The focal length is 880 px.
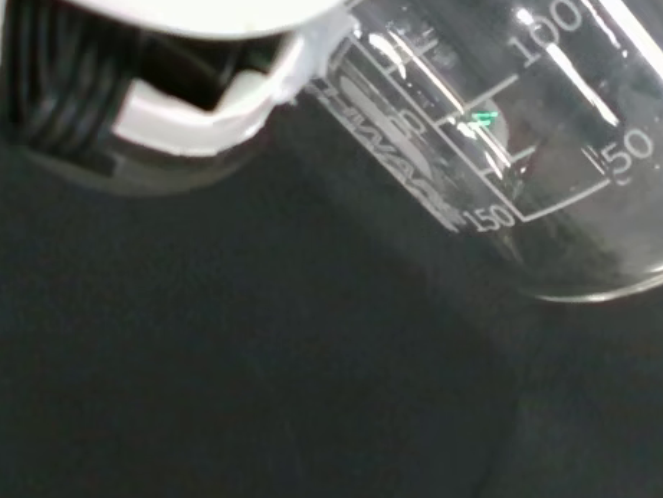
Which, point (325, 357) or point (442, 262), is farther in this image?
point (442, 262)

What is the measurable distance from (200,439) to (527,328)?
0.445 ft

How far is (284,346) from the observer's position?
273 mm

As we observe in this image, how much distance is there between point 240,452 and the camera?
0.863ft

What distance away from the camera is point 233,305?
26.4cm

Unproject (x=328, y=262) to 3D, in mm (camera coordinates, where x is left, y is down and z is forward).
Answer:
(1, 4, 283)

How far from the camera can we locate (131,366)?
0.807ft

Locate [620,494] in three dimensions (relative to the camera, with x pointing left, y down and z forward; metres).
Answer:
(-0.114, 0.097, 0.354)

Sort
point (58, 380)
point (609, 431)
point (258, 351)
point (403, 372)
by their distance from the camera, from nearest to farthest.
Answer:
point (58, 380) → point (258, 351) → point (403, 372) → point (609, 431)

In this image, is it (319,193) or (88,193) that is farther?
(319,193)

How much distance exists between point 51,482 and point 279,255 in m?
0.091

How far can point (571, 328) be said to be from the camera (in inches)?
13.52

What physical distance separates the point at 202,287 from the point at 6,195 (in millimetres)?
60

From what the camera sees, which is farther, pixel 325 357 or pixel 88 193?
pixel 325 357

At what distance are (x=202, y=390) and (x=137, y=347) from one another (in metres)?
0.024

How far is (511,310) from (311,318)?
0.087m

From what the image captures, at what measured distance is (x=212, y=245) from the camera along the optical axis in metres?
0.261

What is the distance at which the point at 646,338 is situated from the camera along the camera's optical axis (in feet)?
1.206

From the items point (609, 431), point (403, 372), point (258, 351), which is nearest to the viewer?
point (258, 351)

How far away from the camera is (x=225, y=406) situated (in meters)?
0.261

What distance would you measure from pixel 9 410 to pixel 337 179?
4.76 inches

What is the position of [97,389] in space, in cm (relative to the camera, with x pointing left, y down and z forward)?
(6.3, 3.8, 24.0)

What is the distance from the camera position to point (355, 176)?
29.0 cm
